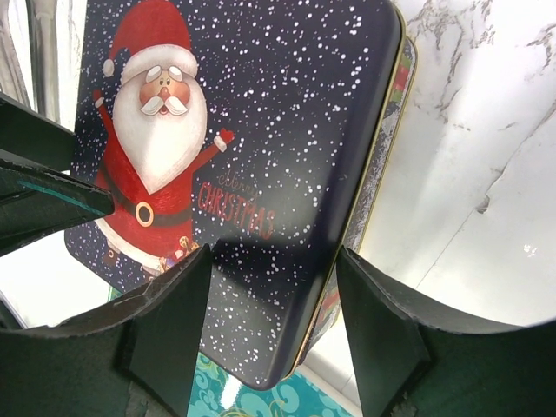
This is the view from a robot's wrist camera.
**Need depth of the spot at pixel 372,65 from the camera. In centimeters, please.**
~11.0 cm

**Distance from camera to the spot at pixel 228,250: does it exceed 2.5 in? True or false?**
true

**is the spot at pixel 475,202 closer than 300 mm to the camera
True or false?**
true

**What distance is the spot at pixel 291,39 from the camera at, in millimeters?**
~122 mm

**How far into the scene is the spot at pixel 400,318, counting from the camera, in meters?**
~0.075 m

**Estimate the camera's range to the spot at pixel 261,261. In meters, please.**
~0.140 m

